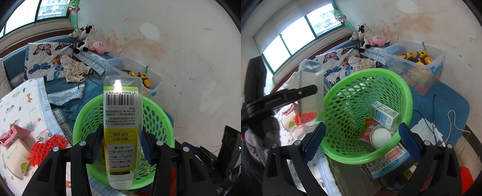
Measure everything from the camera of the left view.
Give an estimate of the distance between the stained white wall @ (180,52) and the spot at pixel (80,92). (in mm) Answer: 843 millimeters
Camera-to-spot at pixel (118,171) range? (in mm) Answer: 87 millimeters
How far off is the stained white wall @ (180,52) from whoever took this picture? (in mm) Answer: 527 millimeters
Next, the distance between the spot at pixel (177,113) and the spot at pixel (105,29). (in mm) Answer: 1167 millimeters
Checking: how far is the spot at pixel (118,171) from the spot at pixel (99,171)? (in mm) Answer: 105 millimeters
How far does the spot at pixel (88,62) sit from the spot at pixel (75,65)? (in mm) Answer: 144 millimeters
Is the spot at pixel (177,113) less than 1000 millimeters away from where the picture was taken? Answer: Yep
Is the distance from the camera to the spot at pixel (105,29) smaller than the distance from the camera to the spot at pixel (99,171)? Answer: Nope
